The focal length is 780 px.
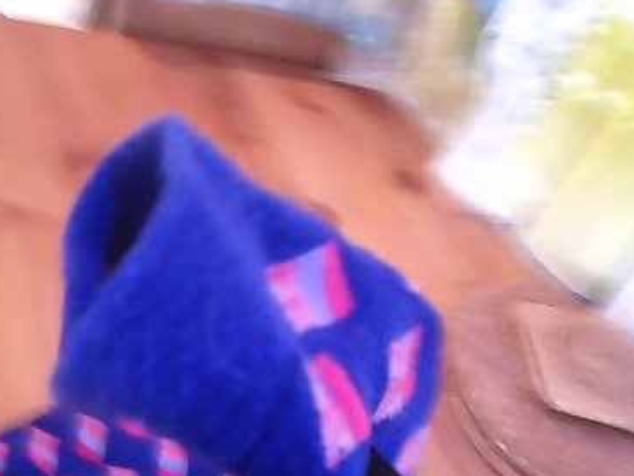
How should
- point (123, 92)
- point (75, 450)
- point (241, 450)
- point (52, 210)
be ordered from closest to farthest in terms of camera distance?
1. point (241, 450)
2. point (75, 450)
3. point (52, 210)
4. point (123, 92)

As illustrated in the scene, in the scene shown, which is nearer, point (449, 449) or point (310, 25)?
point (449, 449)

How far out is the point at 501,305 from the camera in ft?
1.854

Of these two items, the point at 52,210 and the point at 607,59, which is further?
the point at 607,59

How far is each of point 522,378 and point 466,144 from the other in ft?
0.939

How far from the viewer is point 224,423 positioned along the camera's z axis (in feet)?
0.327

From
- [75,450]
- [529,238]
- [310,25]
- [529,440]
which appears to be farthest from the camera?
[310,25]

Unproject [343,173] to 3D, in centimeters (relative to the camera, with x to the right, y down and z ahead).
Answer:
(2.3, -5.6, 68.8)

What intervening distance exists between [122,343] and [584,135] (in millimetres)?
614

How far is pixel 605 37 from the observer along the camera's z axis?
23.98 inches

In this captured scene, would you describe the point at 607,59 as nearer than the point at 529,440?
No

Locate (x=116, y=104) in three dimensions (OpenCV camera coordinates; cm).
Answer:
(-15.9, -10.5, 63.4)

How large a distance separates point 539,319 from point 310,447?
1.531ft

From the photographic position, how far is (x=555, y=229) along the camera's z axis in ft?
2.249

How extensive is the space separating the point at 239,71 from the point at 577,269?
1.174 feet

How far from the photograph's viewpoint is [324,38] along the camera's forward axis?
831mm

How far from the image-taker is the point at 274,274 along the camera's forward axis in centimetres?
12.2

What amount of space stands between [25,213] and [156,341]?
43.2 centimetres

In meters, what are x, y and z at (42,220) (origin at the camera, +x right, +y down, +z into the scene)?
(-0.175, -0.011, 0.503)

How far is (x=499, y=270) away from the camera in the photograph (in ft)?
2.184

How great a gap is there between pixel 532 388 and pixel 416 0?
42.9 centimetres

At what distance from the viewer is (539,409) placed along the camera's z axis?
49.2 centimetres

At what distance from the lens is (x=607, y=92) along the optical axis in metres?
0.624
